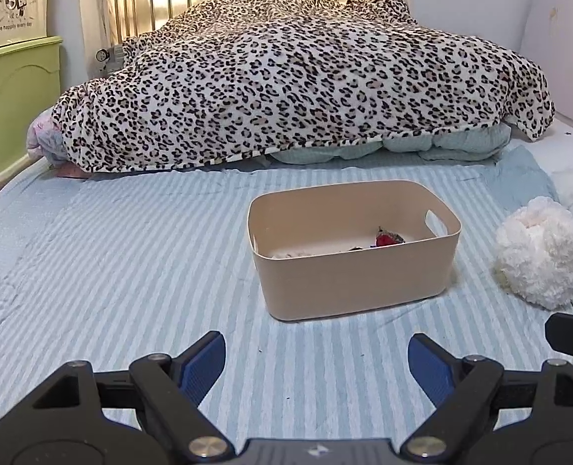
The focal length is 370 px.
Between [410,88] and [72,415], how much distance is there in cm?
95.6

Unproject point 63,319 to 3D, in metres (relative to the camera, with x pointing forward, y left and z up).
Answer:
(0.524, 0.372, -0.138)

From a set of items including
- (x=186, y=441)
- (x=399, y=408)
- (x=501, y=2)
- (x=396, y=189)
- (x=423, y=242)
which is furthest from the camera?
(x=501, y=2)

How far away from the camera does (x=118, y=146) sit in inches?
37.78

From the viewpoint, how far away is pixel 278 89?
876 millimetres

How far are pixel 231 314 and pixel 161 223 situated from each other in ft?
1.088

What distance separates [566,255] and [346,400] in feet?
1.233

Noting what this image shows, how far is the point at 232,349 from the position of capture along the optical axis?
1.564ft

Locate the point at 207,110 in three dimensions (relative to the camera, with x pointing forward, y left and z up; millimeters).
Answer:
(912, 207, 314)

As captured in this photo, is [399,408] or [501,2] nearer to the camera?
[399,408]

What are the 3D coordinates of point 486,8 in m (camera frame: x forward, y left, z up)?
(1.244, -0.847, 1.007)

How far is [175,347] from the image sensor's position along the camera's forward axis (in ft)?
1.581

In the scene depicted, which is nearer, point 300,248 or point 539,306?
point 539,306

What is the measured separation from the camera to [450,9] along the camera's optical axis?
1.276 meters

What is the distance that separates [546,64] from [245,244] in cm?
140.8

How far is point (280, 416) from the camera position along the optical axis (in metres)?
0.386

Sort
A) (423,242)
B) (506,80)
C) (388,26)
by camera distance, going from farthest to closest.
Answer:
(388,26)
(506,80)
(423,242)

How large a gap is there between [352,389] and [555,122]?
117.2 centimetres

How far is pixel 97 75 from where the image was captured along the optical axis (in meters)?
1.509

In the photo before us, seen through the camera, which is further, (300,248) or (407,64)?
(407,64)

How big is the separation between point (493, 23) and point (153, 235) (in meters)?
1.602

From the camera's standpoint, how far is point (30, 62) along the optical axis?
1.107 m

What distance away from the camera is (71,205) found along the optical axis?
872 millimetres
